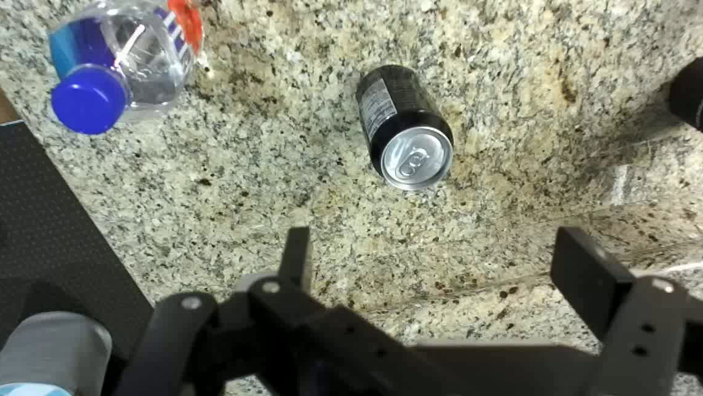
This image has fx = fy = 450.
range offset pixel x=95, y=275 behind pixel x=671, y=173: 1121 millimeters.
pixel x=358, y=212 depth (from camera): 510 millimeters.
estimated 3D distance, pixel x=358, y=212 to pixel x=499, y=186: 163 millimeters.
sensor-to-pixel x=290, y=330 distance: 96 millimeters.
pixel x=290, y=330 distance from pixel x=638, y=269: 470 millimeters.
